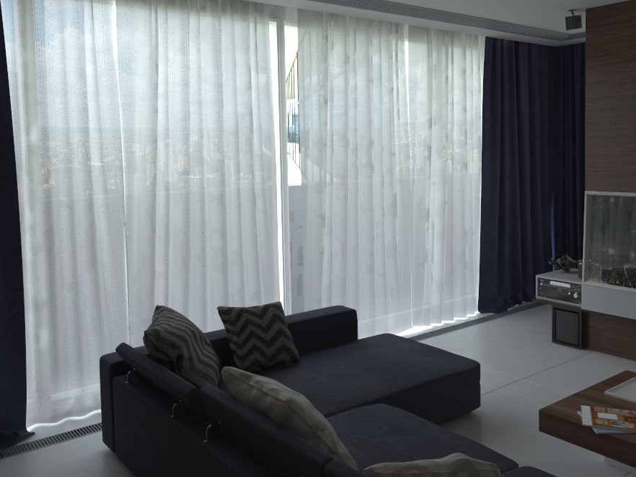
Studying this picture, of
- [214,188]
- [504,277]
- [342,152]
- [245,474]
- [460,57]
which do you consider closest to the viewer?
[245,474]

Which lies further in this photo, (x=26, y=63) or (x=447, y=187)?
(x=447, y=187)

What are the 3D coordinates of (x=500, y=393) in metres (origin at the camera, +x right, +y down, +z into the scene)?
(1.15, 0.97, 4.05)

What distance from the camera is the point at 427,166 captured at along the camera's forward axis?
17.4 feet

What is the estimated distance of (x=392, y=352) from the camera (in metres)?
3.88

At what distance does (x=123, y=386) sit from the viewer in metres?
3.13

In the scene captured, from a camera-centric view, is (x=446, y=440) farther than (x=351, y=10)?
No

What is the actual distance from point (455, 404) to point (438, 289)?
205 cm

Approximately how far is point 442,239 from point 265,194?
71.8 inches

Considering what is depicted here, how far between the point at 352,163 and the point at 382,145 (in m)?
0.32

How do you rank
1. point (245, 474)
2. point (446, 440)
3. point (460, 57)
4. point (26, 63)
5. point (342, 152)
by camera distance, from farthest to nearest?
point (460, 57) → point (342, 152) → point (26, 63) → point (446, 440) → point (245, 474)

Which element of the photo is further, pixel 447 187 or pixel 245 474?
pixel 447 187

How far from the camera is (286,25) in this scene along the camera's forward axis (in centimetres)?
461

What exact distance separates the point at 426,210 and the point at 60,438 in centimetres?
320

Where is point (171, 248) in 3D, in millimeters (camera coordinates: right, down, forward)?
(-945, 62, 4139)

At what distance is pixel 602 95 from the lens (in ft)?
14.8

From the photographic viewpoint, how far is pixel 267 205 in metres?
4.49

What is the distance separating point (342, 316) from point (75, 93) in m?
2.13

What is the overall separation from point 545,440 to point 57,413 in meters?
2.72

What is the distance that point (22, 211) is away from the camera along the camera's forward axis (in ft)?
11.6

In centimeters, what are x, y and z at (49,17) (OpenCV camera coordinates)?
(-152, -125, 354)

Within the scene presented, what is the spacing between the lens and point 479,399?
12.3 ft

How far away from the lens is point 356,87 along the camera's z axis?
480cm
